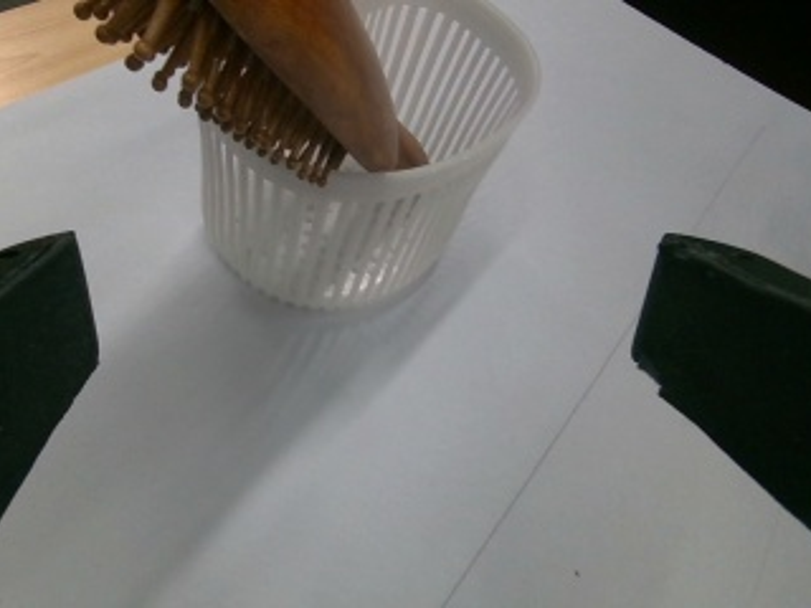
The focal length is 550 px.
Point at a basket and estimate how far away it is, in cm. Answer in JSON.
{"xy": [330, 247], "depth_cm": 20.0}
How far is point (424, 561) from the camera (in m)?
0.199
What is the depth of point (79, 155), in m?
0.268
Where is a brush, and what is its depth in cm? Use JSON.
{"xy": [305, 79], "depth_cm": 11.5}
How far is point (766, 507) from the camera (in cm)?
23.7
